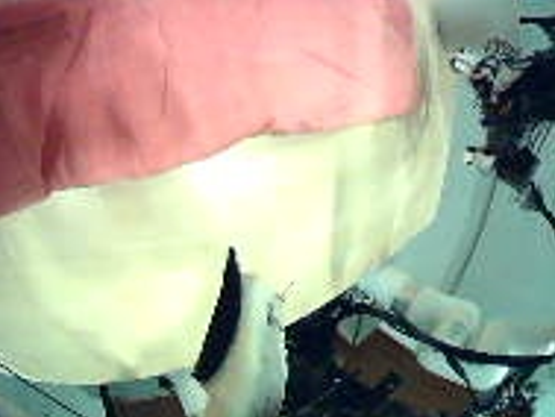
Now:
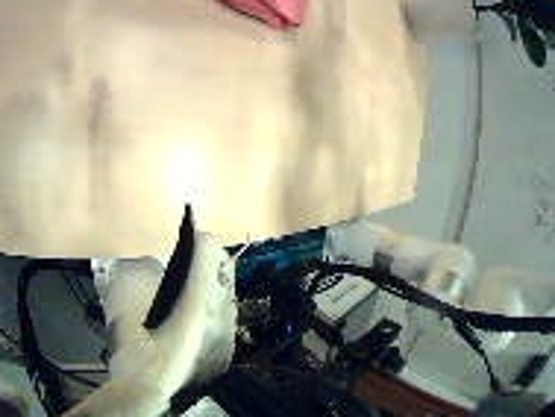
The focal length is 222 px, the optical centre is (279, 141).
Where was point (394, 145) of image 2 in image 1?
[419, 183]
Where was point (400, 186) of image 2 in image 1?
[423, 212]
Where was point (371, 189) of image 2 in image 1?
[394, 235]
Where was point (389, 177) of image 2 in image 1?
[412, 214]
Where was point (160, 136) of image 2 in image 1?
[187, 304]
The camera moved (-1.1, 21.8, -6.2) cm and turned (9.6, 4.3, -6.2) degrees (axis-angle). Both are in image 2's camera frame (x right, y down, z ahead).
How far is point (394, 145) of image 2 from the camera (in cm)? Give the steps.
Same point in image 1: (419, 183)
Lens distortion: too large to triangulate
Depth ≈ 56.5 cm
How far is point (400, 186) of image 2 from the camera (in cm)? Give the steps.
Same point in image 1: (423, 212)
Lens distortion: too large to triangulate
Depth ≈ 62.5 cm
